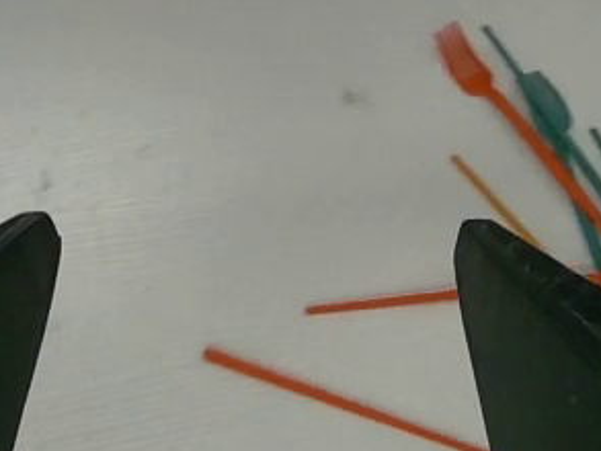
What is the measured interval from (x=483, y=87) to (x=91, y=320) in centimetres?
27.8

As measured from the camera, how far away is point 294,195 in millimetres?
483

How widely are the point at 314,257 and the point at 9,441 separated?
0.353 meters

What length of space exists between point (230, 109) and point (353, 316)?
144 mm

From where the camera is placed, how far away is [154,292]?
1.526ft

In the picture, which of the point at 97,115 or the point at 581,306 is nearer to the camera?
the point at 581,306

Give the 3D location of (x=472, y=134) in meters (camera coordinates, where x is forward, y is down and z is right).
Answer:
(0.502, -0.058, 0.108)

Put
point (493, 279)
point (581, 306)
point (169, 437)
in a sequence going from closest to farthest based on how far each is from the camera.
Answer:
point (581, 306) < point (493, 279) < point (169, 437)

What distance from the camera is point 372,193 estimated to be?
19.24 inches

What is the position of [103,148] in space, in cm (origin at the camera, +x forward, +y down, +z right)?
(47.5, -4.6, -11.8)

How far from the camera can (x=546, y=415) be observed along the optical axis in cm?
10.7

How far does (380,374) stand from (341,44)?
20.3 centimetres

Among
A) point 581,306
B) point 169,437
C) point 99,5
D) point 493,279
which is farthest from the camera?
point 99,5

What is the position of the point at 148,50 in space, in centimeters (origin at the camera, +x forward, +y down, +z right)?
(48.9, -10.9, -9.4)

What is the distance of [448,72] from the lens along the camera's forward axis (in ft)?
1.664

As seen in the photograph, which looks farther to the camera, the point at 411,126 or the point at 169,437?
the point at 411,126

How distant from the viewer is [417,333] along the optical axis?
1.569 feet

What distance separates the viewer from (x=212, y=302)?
0.468 m

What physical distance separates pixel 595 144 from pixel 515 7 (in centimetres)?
10.4

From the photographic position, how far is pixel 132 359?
1.502 feet

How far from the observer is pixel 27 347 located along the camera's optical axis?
136 millimetres

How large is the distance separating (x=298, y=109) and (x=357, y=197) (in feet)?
0.215
